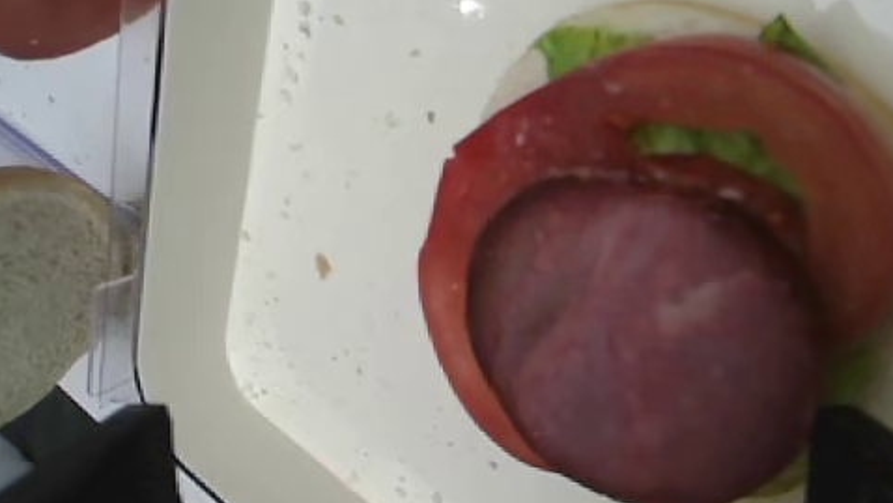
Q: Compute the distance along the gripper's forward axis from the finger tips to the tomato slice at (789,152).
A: ~2.7 centimetres
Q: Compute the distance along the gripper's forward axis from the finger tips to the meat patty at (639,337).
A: ~2.6 centimetres
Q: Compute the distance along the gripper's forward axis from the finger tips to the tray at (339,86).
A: ~11.5 centimetres
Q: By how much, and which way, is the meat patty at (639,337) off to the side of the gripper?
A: Right: 2.3 centimetres
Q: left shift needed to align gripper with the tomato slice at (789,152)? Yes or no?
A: No
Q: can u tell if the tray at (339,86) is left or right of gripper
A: Left
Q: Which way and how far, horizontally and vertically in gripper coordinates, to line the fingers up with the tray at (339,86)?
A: Left: 3.6 centimetres, up: 2.5 centimetres
